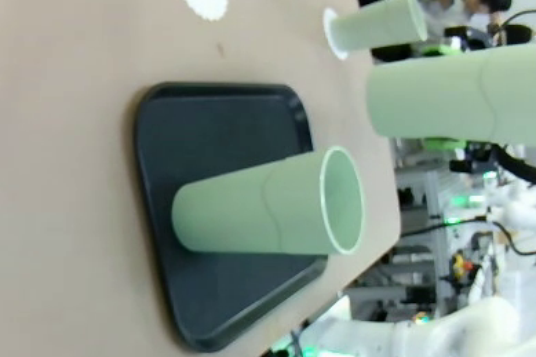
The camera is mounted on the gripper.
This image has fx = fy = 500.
A vertical partition drawn in the image halfway between the held cup at (458, 97) and the tray cup at (272, 199) splits the picture in two. Which part holds the held cup at (458, 97): right or left?
=> right
Sweeping your gaze from the left side of the picture, which of the held cup at (458, 97) or the tray cup at (272, 199) would you notice earlier?
=> the tray cup
